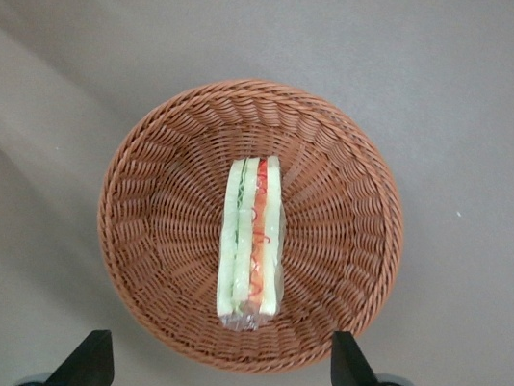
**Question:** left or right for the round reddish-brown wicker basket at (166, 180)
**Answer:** left

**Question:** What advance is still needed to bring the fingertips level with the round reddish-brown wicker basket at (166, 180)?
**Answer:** 24.4 centimeters

